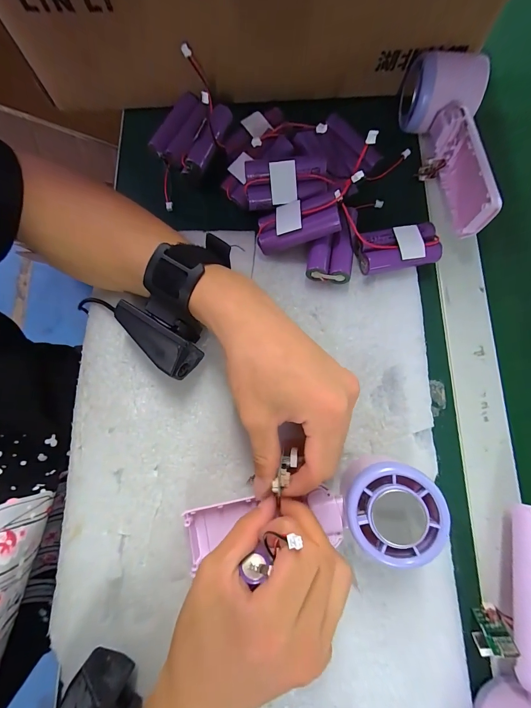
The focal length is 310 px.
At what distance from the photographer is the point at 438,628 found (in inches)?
8.24

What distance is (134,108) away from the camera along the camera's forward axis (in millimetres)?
318

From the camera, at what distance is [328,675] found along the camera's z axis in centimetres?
20.5

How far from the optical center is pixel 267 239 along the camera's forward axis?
0.259 m

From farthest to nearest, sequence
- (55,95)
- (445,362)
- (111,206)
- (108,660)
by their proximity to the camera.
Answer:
(55,95) → (445,362) → (111,206) → (108,660)

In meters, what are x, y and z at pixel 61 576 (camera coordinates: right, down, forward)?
(-0.143, 0.157, 0.213)

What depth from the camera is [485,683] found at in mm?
209

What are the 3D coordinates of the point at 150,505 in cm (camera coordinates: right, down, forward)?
(-8.5, 11.2, 22.5)

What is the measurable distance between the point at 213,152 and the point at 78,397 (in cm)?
24.1

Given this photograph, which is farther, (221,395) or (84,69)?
(84,69)

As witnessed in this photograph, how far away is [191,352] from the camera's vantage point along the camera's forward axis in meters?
0.220

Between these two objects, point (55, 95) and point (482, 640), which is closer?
point (482, 640)

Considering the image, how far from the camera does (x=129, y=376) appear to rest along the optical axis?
0.814ft

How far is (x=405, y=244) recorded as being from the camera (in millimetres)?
254

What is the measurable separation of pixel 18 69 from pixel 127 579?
2.551 feet

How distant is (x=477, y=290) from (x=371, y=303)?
102mm

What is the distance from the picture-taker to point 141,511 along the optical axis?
22.4 cm

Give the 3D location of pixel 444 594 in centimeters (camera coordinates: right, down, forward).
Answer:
(12.5, 16.7, 21.3)

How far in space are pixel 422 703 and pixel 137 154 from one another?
0.552m

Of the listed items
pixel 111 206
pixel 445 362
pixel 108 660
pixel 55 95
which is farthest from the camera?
pixel 55 95

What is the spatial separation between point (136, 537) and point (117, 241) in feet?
0.704

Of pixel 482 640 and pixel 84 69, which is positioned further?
pixel 84 69

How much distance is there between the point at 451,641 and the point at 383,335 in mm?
219
